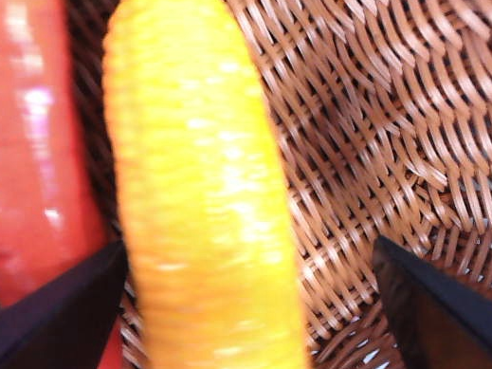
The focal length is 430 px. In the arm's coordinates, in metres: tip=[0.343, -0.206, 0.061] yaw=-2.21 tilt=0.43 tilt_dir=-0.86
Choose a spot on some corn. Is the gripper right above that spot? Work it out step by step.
Corn: pixel (202, 193)
Spot straight below the gripper: (255, 250)
Gap right in the image ≈ -0.015 m
Gap up in the image ≈ 0.017 m
Image right, in the arm's axes = (cos(yaw), sin(yaw)) = (cos(-2.21), sin(-2.21)) = (-0.597, -0.803)
Image up, in the arm's axes = (-sin(yaw), cos(yaw)) = (0.803, -0.597)
Move = gap right × image right + gap up × image up = -0.015 × (-0.597, -0.803) + 0.017 × (0.803, -0.597) = (0.023, 0.002) m
Target = tip + move = (0.343, -0.206) + (0.023, 0.002) = (0.366, -0.204) m
Distance to move = √(0.023² + 0.002²) = 0.023 m
Lined up (within 0.02 m)? 0.023 ≥ 0.02, so no
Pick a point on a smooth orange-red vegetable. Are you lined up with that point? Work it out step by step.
Smooth orange-red vegetable: pixel (8, 118)
Spot straight below the gripper: (255, 250)
Gap right in the image ≈ -0.063 m
Gap up in the image ≈ 0.036 m
Image right, in the arm's axes = (cos(yaw), sin(yaw)) = (cos(-2.21), sin(-2.21)) = (-0.597, -0.803)
Image up, in the arm's axes = (-sin(yaw), cos(yaw)) = (0.803, -0.597)
Move = gap right × image right + gap up × image up = -0.063 × (-0.597, -0.803) + 0.036 × (0.803, -0.597) = (0.067, 0.029) m
Target = tip + move = (0.343, -0.206) + (0.067, 0.029) = (0.410, -0.177) m
Distance to move = √(0.067² + 0.029²) = 0.073 m
Lined up (within 0.02 m)? 0.073 ≥ 0.02, so no
